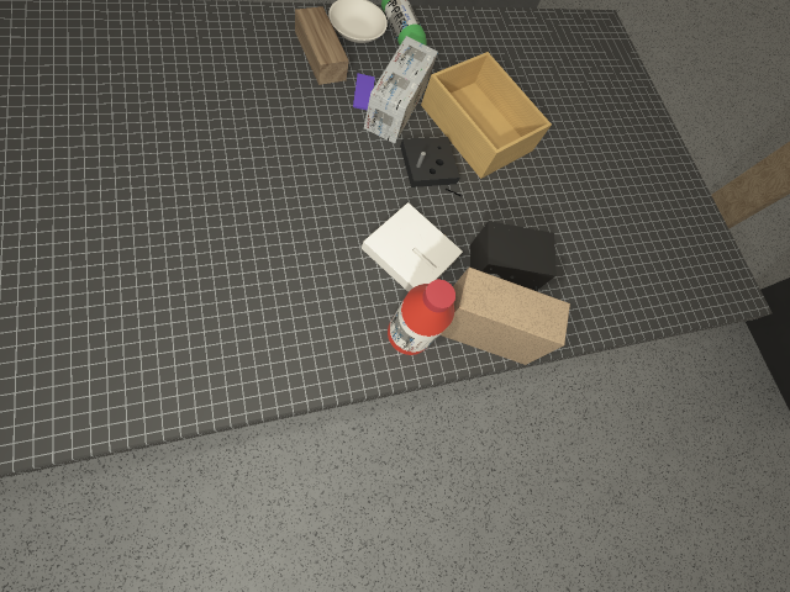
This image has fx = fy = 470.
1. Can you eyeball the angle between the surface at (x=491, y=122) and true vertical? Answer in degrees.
90
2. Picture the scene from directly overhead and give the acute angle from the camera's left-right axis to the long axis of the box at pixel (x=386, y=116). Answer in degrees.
67
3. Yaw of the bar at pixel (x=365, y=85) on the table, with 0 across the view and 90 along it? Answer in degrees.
86
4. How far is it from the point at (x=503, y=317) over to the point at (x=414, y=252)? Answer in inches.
6.1
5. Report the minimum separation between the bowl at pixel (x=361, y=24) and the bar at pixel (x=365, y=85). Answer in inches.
2.0
